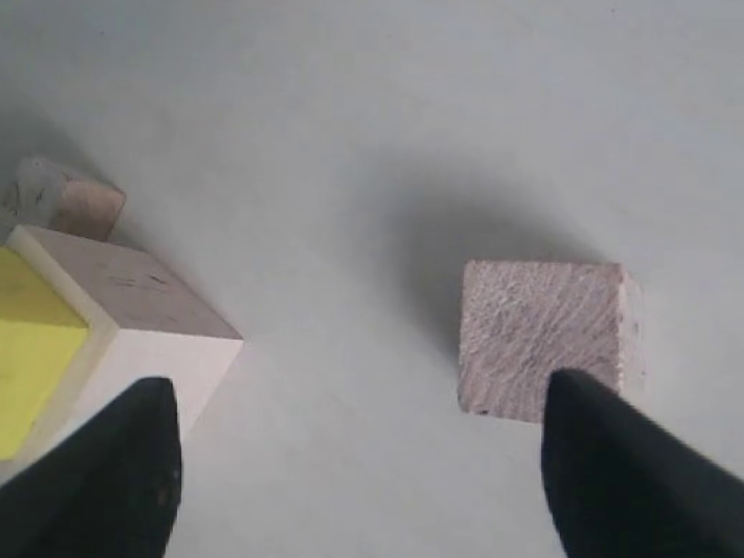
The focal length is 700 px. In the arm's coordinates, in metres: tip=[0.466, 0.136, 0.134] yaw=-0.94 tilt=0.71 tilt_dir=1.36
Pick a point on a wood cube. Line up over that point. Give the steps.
Wood cube: pixel (537, 320)
Going straight down, the gripper lands at: (527, 388)
Error right in the image: about 0.003 m
Error up in the image: about 0.021 m
Image right, in the arm's axes = (cos(yaw), sin(yaw)) = (cos(-0.94), sin(-0.94)) = (0.590, -0.808)
Image up, in the arm's axes = (-sin(yaw), cos(yaw)) = (0.808, 0.590)
Move = error right * image right + error up * image up = 0.003 * (0.590, -0.808) + 0.021 * (0.808, 0.590) = (0.019, 0.010) m
Goal = tip + move = (0.466, 0.136) + (0.019, 0.010) = (0.485, 0.146) m
Length of the move = sqrt(0.019^2 + 0.010^2) = 0.021 m
Lined up before moving (within 0.02 m)? 0.021 >= 0.02, so no
